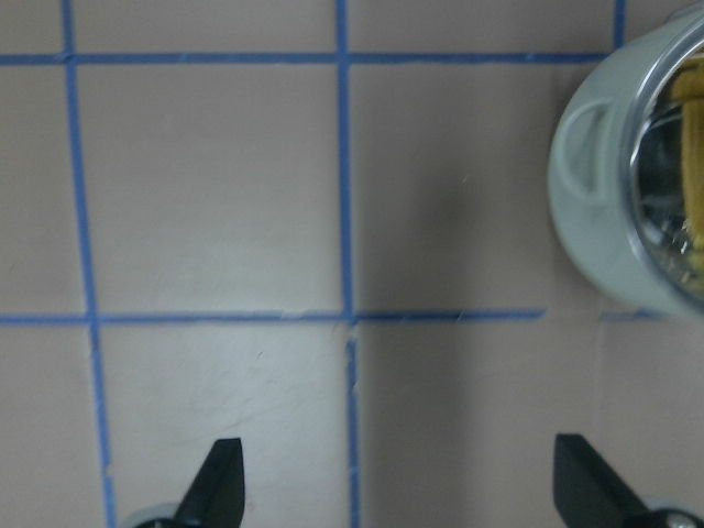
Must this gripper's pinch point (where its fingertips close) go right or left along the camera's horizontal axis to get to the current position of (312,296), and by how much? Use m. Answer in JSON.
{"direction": "left", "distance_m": 0.054}

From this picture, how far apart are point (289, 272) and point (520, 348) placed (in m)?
0.236

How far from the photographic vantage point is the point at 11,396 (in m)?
0.496

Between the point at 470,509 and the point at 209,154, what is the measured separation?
43.4 centimetres

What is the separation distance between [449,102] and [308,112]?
0.427 feet

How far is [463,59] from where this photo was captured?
1.527 feet

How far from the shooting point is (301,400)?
1.640 feet

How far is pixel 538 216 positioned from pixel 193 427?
0.393 metres

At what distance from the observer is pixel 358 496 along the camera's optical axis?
0.512 metres

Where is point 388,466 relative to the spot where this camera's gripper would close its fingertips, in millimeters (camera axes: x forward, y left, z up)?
(348, -20, -145)

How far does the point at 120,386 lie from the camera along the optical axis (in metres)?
0.496

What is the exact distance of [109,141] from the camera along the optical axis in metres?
0.470

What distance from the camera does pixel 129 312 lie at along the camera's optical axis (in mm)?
488

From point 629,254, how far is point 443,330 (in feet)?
0.611

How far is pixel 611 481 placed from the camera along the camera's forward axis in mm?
117

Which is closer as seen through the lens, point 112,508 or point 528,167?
point 528,167

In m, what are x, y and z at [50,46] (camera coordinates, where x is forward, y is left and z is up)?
(0.458, 0.278, 0.196)

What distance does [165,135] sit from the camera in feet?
1.542

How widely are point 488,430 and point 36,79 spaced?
1.774 ft

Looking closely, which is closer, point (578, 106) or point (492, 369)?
point (578, 106)

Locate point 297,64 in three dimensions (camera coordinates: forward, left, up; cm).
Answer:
(46.4, 5.4, 18.1)

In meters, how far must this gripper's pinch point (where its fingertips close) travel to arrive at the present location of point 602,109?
0.327

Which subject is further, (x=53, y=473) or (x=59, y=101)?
(x=53, y=473)

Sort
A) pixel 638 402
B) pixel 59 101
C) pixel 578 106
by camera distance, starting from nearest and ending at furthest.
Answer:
1. pixel 578 106
2. pixel 59 101
3. pixel 638 402

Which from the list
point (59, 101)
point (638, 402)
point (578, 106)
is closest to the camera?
point (578, 106)

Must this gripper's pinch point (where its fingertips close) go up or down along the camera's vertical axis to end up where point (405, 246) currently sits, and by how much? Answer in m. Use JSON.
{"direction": "up", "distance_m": 0.074}

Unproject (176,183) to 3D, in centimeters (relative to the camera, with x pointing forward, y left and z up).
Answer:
(47.5, 16.8, 7.5)
